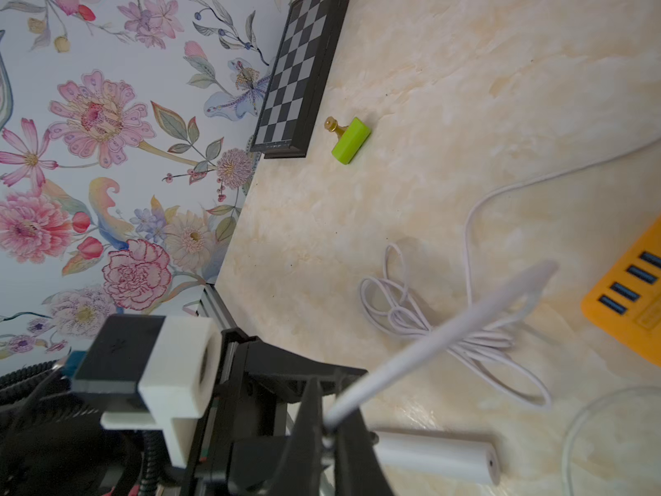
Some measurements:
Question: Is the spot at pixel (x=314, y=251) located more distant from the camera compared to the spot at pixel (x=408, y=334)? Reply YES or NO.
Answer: YES

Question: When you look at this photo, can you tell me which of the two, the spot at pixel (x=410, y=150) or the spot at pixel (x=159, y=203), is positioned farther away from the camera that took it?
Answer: the spot at pixel (x=159, y=203)

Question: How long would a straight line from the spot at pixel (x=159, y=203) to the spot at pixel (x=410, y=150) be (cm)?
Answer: about 53.4cm

